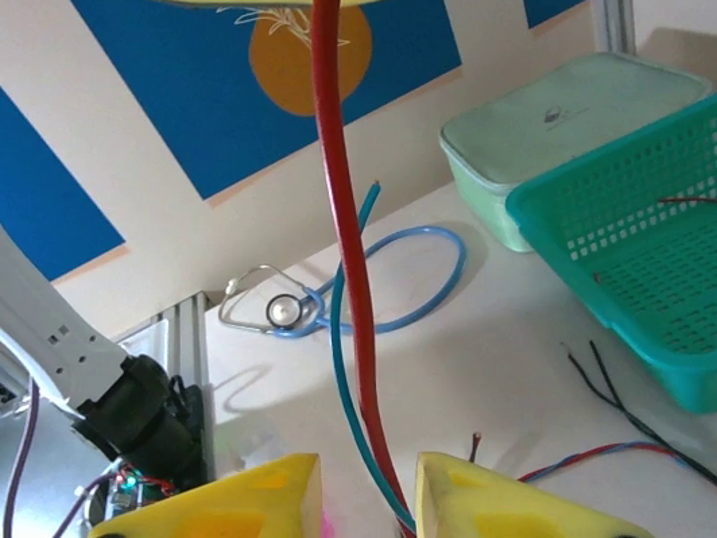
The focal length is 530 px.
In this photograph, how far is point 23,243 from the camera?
0.708 meters

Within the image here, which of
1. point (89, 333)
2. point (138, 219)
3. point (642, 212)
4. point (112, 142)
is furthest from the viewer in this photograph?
point (138, 219)

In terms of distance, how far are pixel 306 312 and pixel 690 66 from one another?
1.979ft

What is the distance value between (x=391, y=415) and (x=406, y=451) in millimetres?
43

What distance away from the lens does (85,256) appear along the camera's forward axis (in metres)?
0.740

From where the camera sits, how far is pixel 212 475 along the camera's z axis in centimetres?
51.8

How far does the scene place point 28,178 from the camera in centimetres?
67.3

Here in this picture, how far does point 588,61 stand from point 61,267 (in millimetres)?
763

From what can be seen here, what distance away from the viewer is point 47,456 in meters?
0.646

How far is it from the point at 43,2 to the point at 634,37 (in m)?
0.774

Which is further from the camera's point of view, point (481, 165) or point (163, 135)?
point (163, 135)

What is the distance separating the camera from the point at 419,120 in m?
0.780

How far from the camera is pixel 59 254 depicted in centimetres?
72.8

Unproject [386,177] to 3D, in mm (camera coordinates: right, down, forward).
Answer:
(42, -138, 809)

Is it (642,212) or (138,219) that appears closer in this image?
(642,212)

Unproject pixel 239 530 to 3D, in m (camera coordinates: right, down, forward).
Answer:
(-0.017, 0.036, 0.072)

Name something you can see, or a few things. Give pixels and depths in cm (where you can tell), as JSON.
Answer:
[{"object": "teal-blue wire", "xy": [337, 359]}, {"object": "teal basket", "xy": [635, 236], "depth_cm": 52.5}]

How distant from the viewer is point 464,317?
21.77 inches
